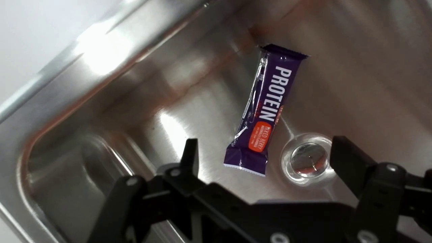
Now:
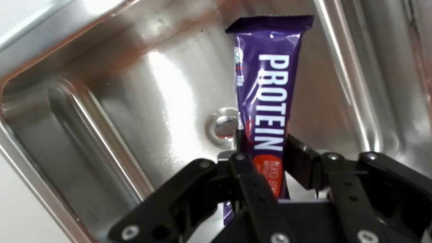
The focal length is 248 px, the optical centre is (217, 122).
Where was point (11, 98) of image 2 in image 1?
[39, 164]
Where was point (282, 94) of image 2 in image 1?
moved
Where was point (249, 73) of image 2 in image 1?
moved
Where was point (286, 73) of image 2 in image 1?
moved
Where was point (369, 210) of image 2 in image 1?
on the gripper
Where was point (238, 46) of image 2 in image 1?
moved
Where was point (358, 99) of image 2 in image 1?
out of view
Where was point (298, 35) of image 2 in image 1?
moved
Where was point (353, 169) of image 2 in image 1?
on the gripper
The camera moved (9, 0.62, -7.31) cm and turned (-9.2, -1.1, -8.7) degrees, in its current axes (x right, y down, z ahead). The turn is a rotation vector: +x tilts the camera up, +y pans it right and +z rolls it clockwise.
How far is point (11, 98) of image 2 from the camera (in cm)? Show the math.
Match in image 1: (39, 164)
Lens distortion: small
Without the rotation = (39, 164) rotated by (9.2, 1.1, 8.7) degrees = (46, 97)
Shift in x = 46 − 11 = 35 px
Pixels from centre = 46 − 217 = -171 px
Depth = (focal length × move right − pixels from centre × move ahead) / shift = (248 × 9 − (-171) × (-7.31)) / 35 = (2232 − 1250.01) / 35 = 981.99 / 35 = 28.1 cm
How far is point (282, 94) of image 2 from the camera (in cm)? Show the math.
Match in image 1: it moved, so can't triangulate
Depth ≈ 13.2 cm
